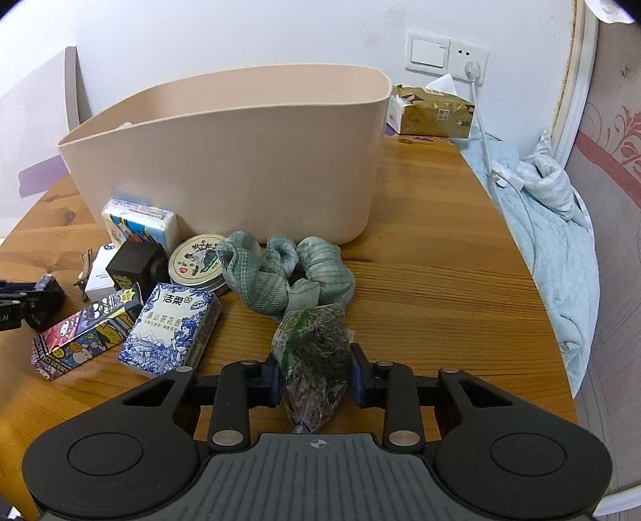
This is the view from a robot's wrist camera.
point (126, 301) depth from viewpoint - 18 centimetres
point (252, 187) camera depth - 19 centimetres
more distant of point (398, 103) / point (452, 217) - Point (398, 103)
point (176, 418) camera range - 7 centimetres
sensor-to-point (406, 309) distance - 20 centimetres
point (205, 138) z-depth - 16 centimetres
